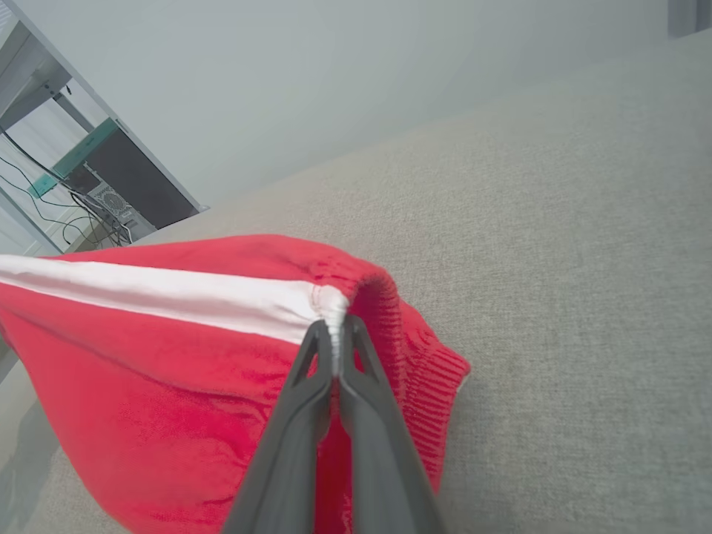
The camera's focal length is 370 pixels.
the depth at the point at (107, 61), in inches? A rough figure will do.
The camera is 24 inches from the point at (107, 61).
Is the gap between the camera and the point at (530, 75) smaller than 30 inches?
Yes.
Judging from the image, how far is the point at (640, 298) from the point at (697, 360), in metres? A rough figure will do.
They're about 0.03 metres apart.
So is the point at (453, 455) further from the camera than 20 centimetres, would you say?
No.
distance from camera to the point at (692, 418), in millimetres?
Estimated at 118 millimetres.
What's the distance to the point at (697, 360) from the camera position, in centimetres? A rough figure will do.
I'd say 13 centimetres.
